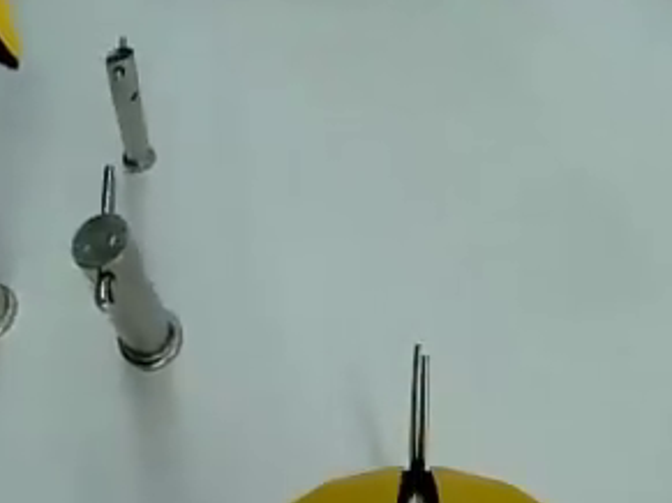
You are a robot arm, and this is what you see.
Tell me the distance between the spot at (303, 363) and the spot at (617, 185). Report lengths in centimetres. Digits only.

23

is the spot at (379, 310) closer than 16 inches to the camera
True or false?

True

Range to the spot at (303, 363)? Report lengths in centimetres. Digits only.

19

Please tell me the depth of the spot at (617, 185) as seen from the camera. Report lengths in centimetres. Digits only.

27

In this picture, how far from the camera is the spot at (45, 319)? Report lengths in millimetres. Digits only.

183

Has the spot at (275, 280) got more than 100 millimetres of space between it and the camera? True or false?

True

